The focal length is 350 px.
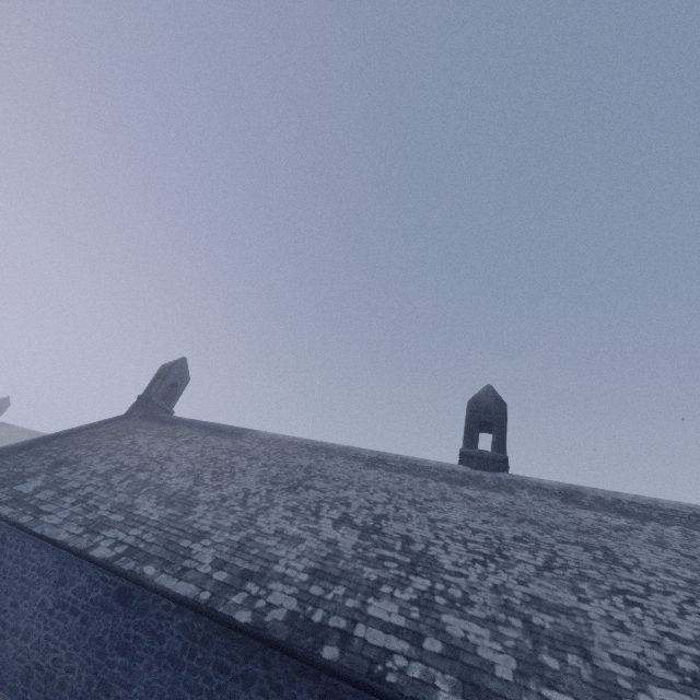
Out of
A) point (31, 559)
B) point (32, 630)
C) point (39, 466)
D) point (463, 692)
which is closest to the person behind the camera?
point (463, 692)

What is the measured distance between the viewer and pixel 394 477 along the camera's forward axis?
13555mm

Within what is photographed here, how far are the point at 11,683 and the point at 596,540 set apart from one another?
15010 mm

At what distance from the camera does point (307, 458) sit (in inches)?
595

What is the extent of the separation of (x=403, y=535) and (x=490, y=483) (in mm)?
4838

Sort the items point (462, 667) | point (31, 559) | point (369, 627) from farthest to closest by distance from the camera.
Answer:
1. point (31, 559)
2. point (369, 627)
3. point (462, 667)

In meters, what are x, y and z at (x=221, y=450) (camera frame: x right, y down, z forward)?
(-5.83, 4.54, 15.87)

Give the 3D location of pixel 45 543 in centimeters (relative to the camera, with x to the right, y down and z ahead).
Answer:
(-883, 559, 1014)

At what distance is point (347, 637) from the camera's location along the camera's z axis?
6.86 m

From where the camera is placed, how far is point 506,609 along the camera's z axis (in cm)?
750

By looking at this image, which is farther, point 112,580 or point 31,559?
point 31,559

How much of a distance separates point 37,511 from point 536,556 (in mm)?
15060

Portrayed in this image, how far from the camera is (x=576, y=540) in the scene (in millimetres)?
9859

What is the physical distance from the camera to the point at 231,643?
7168 mm

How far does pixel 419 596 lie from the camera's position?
7.80 metres

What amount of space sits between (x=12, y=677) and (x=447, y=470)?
43.9 feet

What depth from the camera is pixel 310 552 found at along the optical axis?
361 inches

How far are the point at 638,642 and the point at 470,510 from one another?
4911mm

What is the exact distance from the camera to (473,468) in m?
13.8

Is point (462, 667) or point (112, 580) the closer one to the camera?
point (462, 667)

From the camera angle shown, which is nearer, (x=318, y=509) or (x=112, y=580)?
(x=112, y=580)

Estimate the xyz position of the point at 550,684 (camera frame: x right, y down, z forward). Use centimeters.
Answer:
(344, 572, 599)

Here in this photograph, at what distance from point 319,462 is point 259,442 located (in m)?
3.74
